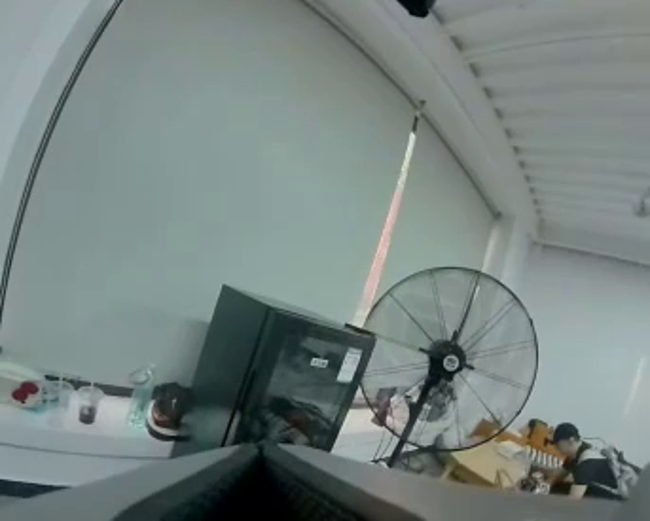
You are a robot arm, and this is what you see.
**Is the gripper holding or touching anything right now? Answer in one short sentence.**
No, the gripper doesn't appear to be holding or touching anything.

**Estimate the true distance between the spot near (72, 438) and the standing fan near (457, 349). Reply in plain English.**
My estimate is 159.8 centimeters.

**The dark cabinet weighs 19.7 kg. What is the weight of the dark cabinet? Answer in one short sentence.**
The dark cabinet weighs 19.7 kg.

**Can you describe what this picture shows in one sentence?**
It is a tilted view of a white-walled room with a large black fan, a dark cabinet with a see-through front, a white surface holding small items, and a person in a black cap near some cardboard boxes.

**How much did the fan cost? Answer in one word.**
Unknown

